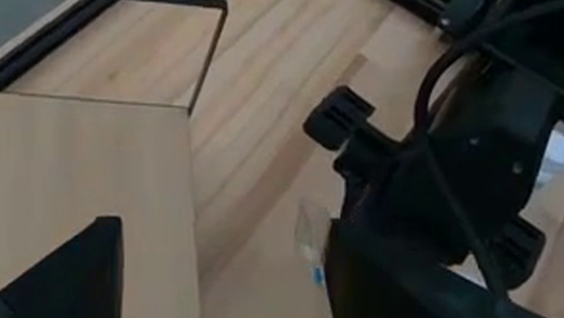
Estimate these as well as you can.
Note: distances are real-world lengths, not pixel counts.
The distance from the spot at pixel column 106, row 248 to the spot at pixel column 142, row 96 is 550 millimetres.
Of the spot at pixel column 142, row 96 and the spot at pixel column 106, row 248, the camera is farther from the spot at pixel column 142, row 96.
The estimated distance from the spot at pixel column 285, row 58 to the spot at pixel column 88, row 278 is 650 millimetres.
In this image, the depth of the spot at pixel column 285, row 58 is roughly 713 millimetres.
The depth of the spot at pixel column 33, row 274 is 77 millimetres.
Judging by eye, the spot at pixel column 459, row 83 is 374 millimetres from the camera.
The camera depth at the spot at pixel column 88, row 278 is 76 millimetres.
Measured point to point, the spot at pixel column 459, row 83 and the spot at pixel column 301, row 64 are 356 millimetres apart.
